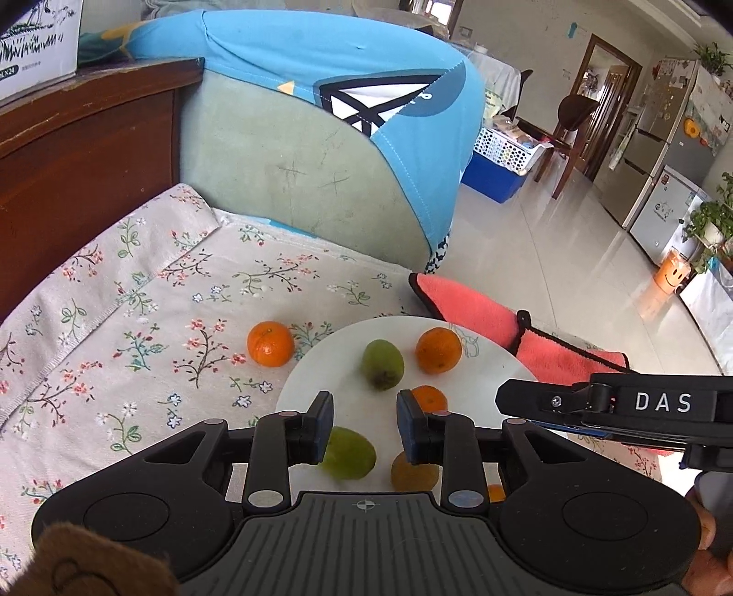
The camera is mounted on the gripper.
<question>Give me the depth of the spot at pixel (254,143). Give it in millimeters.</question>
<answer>310 millimetres</answer>
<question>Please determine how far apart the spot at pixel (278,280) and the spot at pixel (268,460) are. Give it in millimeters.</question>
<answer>235 millimetres</answer>
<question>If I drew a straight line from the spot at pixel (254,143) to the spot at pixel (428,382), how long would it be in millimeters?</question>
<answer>287 millimetres</answer>
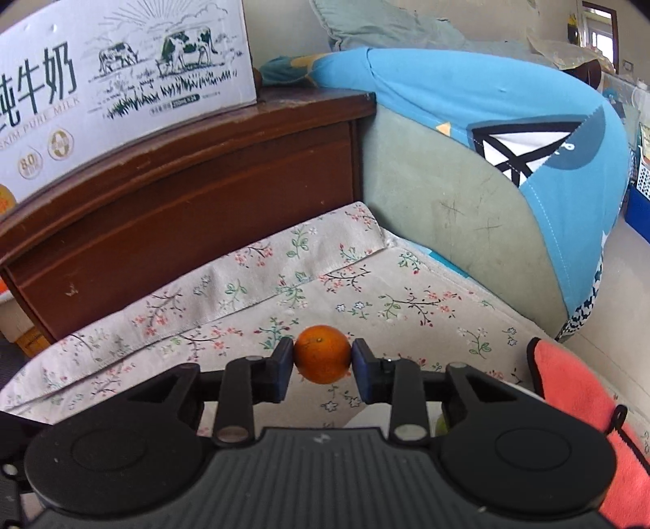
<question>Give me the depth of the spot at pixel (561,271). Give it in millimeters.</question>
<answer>212 millimetres</answer>
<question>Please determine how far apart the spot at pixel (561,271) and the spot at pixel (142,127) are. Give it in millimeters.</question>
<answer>429 millimetres</answer>
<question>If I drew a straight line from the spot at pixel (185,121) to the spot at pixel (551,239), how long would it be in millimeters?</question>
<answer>377 millimetres</answer>
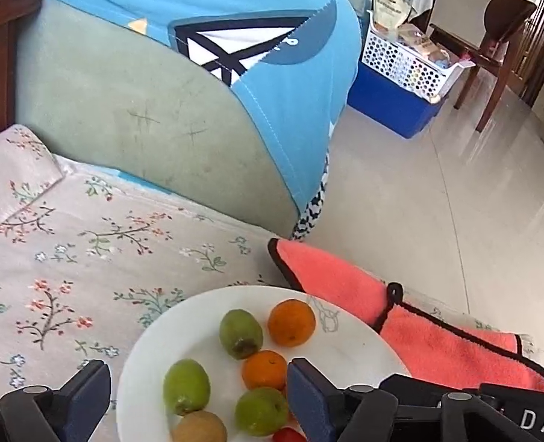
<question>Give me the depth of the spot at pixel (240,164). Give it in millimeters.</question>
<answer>407 millimetres</answer>
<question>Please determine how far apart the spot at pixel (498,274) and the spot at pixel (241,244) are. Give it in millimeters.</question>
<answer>1045 millimetres</answer>
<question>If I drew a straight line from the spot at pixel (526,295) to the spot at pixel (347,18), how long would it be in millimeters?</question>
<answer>1124 millimetres</answer>
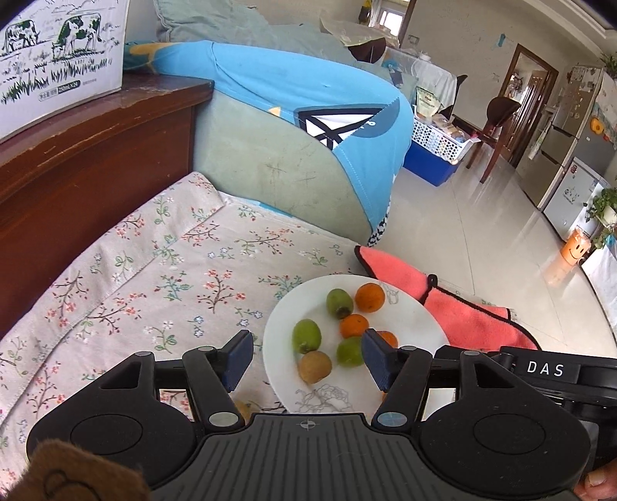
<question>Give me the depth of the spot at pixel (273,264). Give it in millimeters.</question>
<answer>356 millimetres</answer>
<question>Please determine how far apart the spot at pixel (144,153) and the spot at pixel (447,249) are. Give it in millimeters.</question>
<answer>1152 millimetres</answer>
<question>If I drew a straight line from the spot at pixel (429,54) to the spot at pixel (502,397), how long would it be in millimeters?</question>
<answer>4798 millimetres</answer>
